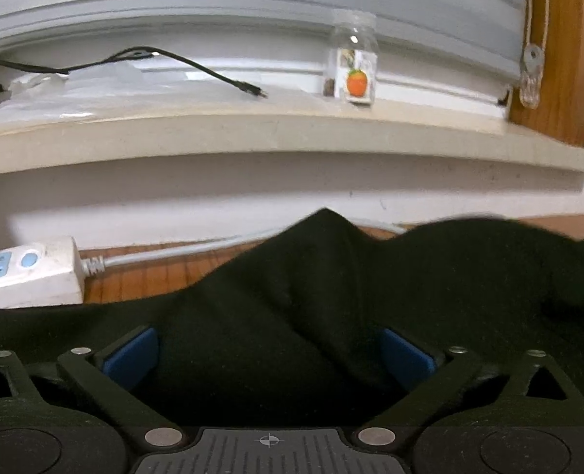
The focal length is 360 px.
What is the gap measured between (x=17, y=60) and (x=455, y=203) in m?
0.473

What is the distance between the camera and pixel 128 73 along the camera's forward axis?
0.267 m

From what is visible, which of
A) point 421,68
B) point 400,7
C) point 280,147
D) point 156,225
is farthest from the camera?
point 421,68

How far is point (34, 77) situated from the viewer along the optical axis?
0.241 metres

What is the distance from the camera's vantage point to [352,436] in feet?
0.192

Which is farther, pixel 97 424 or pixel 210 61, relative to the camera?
pixel 210 61

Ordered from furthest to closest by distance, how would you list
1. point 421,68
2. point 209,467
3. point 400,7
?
point 421,68 > point 400,7 > point 209,467

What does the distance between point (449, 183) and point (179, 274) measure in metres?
0.285

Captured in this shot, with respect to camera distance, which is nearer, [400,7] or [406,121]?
[406,121]

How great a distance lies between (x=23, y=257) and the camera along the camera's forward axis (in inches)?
7.76

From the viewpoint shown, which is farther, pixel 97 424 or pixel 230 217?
pixel 230 217

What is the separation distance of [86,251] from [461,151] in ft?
1.087

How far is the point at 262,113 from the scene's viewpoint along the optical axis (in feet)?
0.748

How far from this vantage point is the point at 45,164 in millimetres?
190

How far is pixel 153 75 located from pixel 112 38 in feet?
0.188

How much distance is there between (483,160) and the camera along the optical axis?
363 millimetres

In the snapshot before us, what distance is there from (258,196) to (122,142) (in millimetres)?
125

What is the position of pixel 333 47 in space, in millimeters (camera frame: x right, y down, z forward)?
(38, -167, 289)

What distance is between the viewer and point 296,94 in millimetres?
301

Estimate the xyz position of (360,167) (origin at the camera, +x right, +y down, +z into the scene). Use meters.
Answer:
(0.062, -0.062, 0.318)

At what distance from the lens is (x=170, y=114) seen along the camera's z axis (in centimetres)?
20.9

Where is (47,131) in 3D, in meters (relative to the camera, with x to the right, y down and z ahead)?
(-0.151, -0.067, 0.181)

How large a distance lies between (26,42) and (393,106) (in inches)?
14.06
